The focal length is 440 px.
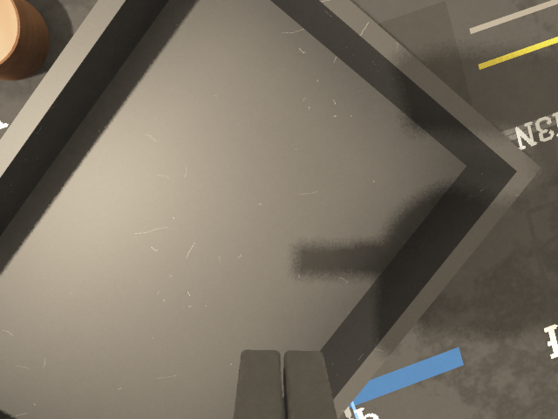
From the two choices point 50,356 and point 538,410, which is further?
point 538,410

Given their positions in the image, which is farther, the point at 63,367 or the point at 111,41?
the point at 63,367

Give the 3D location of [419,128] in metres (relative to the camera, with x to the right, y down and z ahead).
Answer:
(0.070, -0.040, 0.220)

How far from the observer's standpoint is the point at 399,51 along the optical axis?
17.3 cm

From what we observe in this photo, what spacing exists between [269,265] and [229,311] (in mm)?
31

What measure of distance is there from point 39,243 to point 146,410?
0.332ft

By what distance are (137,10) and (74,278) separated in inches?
5.01

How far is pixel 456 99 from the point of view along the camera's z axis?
0.18m

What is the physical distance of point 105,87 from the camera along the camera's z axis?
0.663 ft

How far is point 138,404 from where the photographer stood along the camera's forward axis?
0.23 m

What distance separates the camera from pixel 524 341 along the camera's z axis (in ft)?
0.81

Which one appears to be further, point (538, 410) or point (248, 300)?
point (538, 410)

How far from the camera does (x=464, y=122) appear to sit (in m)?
0.18

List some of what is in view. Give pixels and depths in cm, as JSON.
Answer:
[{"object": "tray", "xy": [230, 205], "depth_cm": 21.7}]

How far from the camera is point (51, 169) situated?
20.7 centimetres

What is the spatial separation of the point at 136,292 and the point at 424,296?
137mm

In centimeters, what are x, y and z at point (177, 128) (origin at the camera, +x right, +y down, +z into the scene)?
(-4.8, -3.8, 20.9)

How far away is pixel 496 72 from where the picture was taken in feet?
0.73
